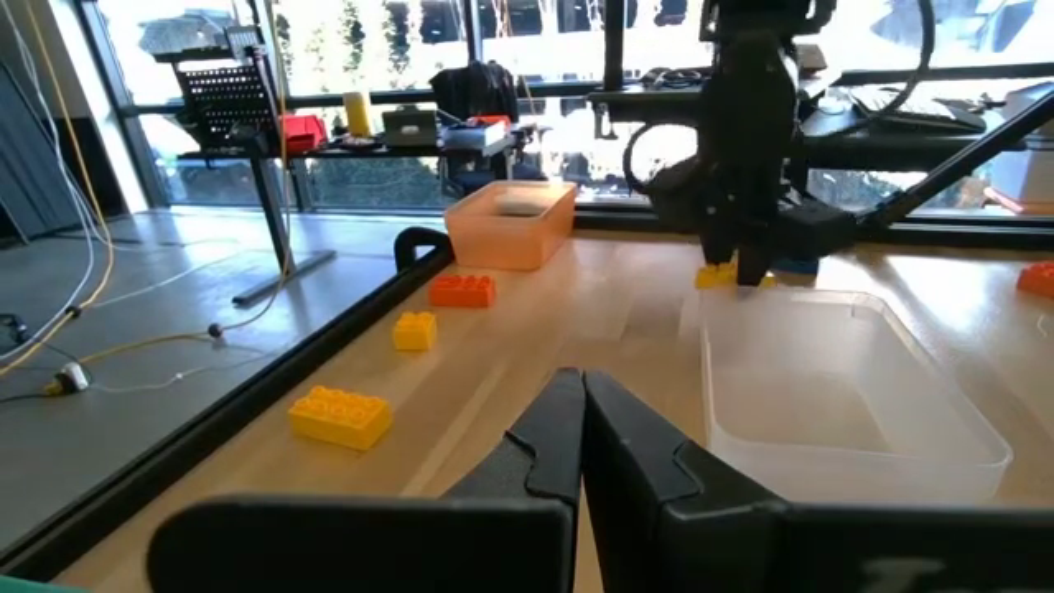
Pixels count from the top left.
Operator: With respect to the camera, is the orange block @ [455, 290] moved farther or closer when it's brought to the yellow block @ [338, 417]?
1: closer
2: farther
Robot: 1
Operator: If the orange block @ [455, 290] were slid to the yellow block @ [338, 417], which way would it move in the image, down or up?
1: up
2: down
Robot: 2
Operator: Is the yellow block @ [338, 417] too wide to fit in the gripper, which opens to 2.4 cm?
1: No
2: Yes
Robot: 2
